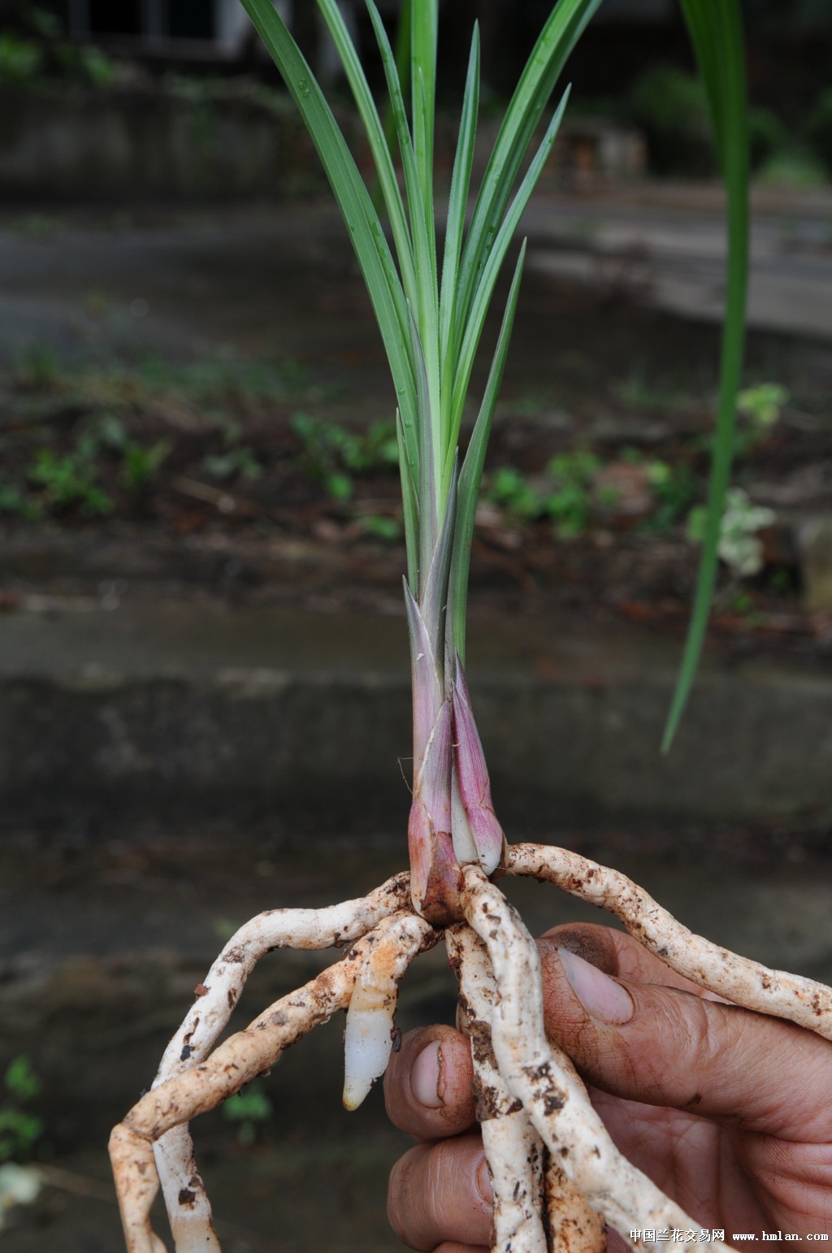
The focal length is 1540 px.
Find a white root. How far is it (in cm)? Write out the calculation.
Pixel: (217, 1017)
Edges: (175, 1247), (397, 875)
Span in pixels = sqrt((397 - 175)^2 + (1247 - 875)^2) = 433 px
Actual span: about 6.7 cm
Depth = focal length * actual span / span in pixels = 1540 * 6.7 / 433 = 23.8 cm
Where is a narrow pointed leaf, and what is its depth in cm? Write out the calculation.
Pixel: (474, 473)
Edges: (451, 653), (522, 243)
Span in pixels = sqrt((522 - 451)^2 + (653 - 243)^2) = 416 px
Actual span: about 6.6 cm
Depth = focal length * actual span / span in pixels = 1540 * 6.6 / 416 = 24.4 cm
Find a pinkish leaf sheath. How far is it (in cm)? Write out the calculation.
Pixel: (435, 829)
Edges: (432, 921), (445, 703)
Span in pixels = sqrt((445 - 432)^2 + (921 - 703)^2) = 218 px
Actual span: about 3.4 cm
Depth = focal length * actual span / span in pixels = 1540 * 3.4 / 218 = 24.0 cm
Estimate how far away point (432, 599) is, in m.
0.241
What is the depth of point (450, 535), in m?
0.240
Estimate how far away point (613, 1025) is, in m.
0.245
